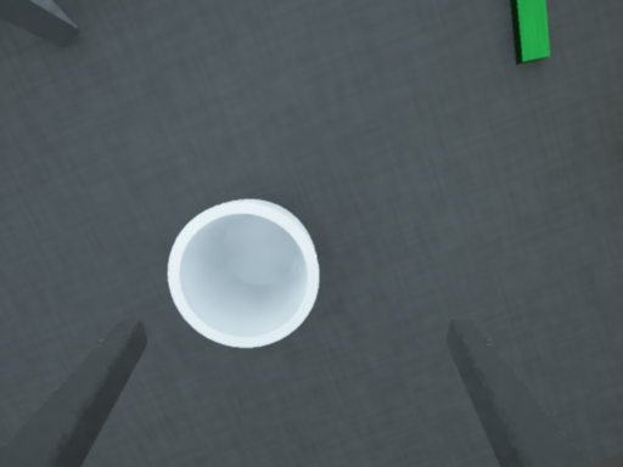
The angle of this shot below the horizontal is 80°.
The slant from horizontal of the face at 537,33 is 0°.
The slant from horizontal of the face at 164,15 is 0°.
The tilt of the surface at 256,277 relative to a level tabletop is 1°.
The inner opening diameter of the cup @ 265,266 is 49 mm.
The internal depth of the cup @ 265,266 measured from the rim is 47 mm.
